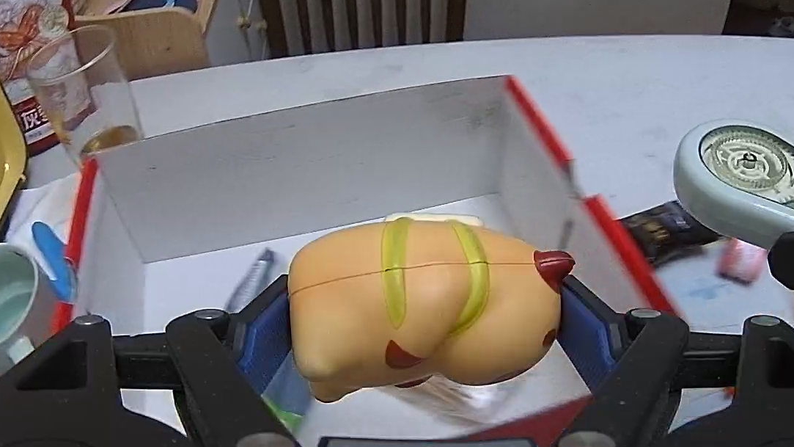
Dragging the white cardboard box @ <174, 216> to the left in the image: away from the centre or toward the centre?
away from the centre
If the camera turned away from the white cardboard box @ <174, 216> by mistake, from which edge of the view would the white cardboard box @ <174, 216> leave, right or left?
left
